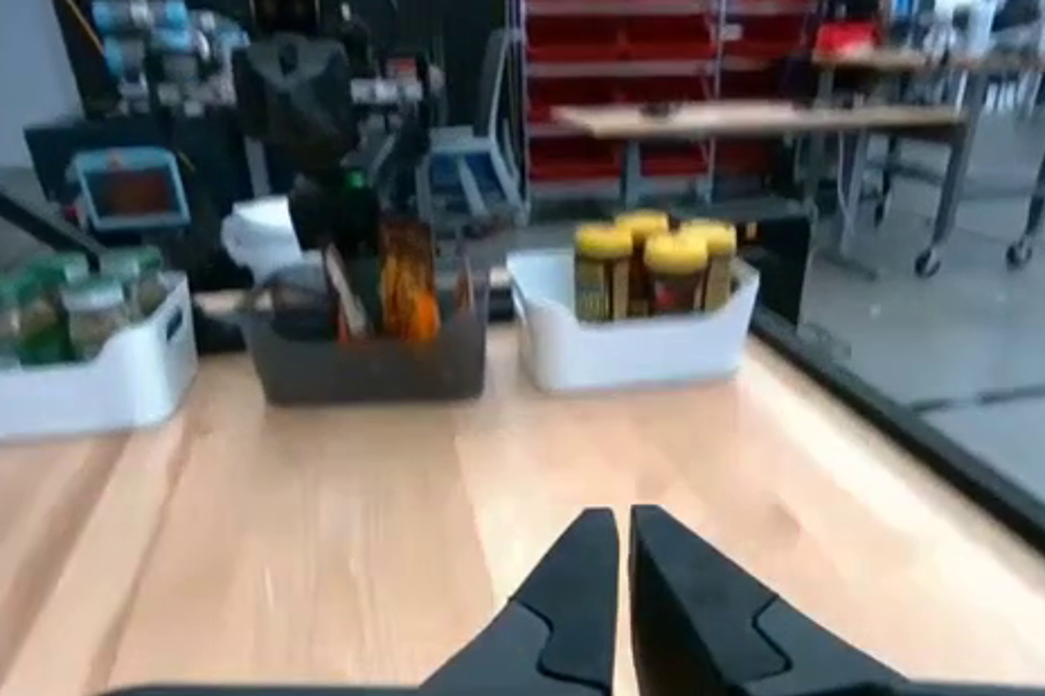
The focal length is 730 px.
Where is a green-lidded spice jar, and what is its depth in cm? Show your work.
Location: (97, 305)
Edges: (87, 283), (106, 340)
Apparent size = √((106 - 87)² + (340 - 283)²) = 60 px
Actual size ≈ 4.2 cm
Depth = focal length · actual size / apparent size = 730 · 4.2 / 60 = 51.1 cm
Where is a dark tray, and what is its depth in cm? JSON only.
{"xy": [316, 372], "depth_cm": 57.0}
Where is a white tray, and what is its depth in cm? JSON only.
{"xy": [672, 348], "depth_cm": 59.2}
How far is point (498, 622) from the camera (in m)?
0.07
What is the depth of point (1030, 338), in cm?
289.1
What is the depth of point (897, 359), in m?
2.75
